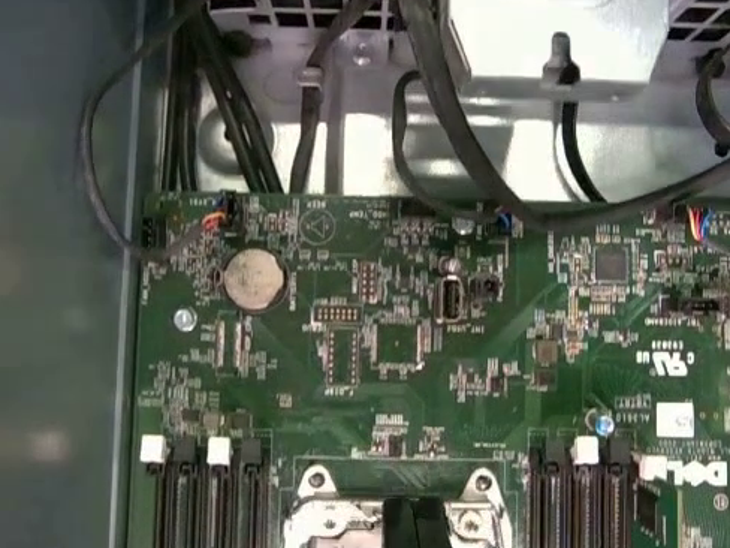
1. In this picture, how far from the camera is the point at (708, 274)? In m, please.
Around 0.205 meters.
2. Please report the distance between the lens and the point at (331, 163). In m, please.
I'd say 0.223 meters.
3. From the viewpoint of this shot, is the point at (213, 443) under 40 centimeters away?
Yes
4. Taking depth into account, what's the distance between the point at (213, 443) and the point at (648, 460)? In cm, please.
Estimated: 13.4 centimeters.
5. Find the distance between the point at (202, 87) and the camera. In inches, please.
Somewhere near 8.9 inches.
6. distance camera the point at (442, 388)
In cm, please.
About 20.2 centimeters from the camera.
